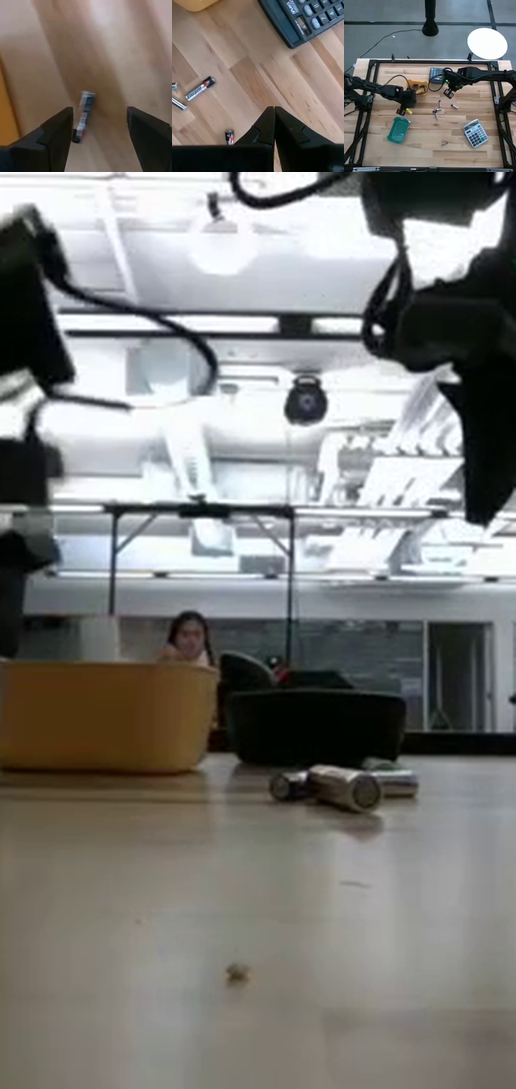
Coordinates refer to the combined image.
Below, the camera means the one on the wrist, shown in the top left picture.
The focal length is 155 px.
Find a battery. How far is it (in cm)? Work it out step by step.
Pixel: (82, 114)
Opposite edges: (77, 143), (89, 91)
Size in pixels = sqrt((89 - 77)^2 + (143 - 91)^2) = 53 px
True size: about 4.5 cm
Distance = focal length * true size / size in pixels = 155 * 4.5 / 53 = 13.2 cm
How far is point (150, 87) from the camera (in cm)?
12.4
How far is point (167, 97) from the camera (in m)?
0.122
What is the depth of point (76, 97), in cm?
13.4
